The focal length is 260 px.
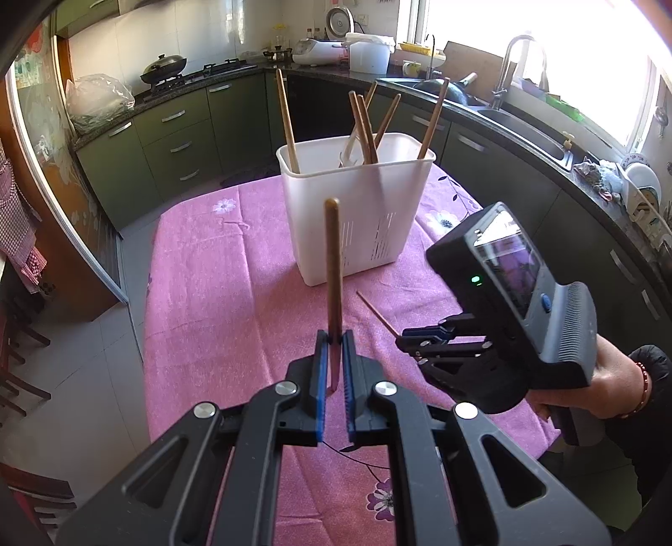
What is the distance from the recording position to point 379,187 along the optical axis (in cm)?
21.9

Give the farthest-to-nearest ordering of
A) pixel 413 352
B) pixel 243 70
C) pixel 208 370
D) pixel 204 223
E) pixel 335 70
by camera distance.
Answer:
pixel 243 70 → pixel 335 70 → pixel 204 223 → pixel 208 370 → pixel 413 352

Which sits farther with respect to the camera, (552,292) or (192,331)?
(192,331)

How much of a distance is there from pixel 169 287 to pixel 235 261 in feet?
0.340

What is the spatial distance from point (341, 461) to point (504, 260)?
21.5 centimetres

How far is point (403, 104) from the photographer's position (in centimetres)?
74.9

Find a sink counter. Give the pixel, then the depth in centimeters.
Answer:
(524, 122), 72.5 centimeters

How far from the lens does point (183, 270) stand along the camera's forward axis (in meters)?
0.323

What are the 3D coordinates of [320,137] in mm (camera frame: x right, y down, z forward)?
(-66, -735, 1233)

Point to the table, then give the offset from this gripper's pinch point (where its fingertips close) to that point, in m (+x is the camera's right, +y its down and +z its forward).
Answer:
[219,294], offset (-0.143, -0.011, 0.171)

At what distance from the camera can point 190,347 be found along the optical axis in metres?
0.257

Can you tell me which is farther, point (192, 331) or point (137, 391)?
point (137, 391)

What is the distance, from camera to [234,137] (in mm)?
1466

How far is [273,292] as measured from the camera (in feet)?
1.005

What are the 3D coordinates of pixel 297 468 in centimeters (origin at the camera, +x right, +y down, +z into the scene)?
(-3.3, 17.9, 18.9)

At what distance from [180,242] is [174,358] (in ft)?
0.638

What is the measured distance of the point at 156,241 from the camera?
356 mm

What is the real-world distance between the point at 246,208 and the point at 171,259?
0.148m

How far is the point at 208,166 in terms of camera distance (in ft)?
4.904

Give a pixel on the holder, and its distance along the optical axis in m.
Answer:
(357, 219), 0.244 m

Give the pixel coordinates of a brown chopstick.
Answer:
[333, 269]
